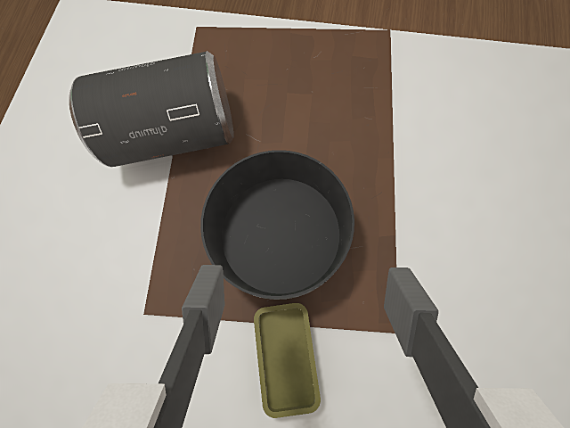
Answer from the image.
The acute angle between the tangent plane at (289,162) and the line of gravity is 3 deg.
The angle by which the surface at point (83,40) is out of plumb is 90 deg.
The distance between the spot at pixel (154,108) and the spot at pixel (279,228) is 13.2 centimetres.
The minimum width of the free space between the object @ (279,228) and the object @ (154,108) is 2.8 centimetres.
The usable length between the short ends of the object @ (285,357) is 6.7 centimetres.
